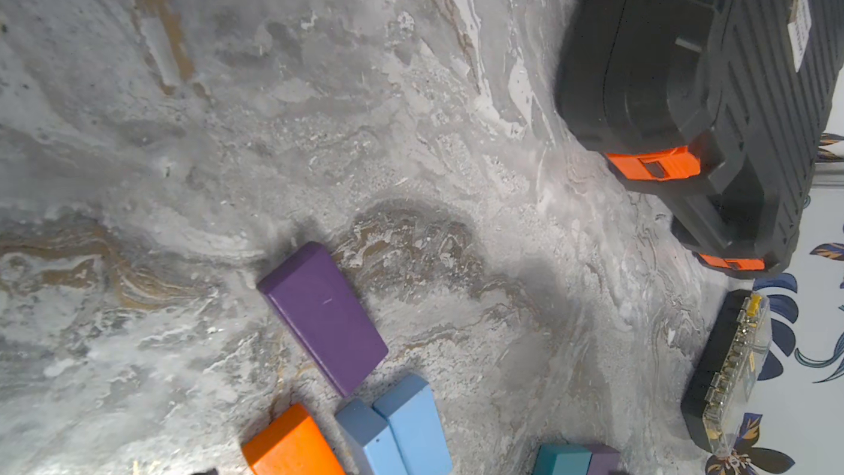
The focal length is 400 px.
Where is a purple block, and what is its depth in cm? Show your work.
Position in the image: (307, 292)
Endpoints: (285, 260), (370, 372)
Size in the image = √((370 - 285)² + (372 - 260)²) = 141 px
Real size ≈ 6.1 cm
Depth = focal length · real size / size in the image = 400 · 6.1 / 141 = 17.3 cm
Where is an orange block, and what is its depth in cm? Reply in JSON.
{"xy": [291, 457], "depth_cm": 16.6}
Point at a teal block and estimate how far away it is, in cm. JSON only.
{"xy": [562, 462], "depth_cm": 31.0}
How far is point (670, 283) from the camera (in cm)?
43.1
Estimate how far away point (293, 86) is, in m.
0.16
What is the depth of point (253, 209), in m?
0.16
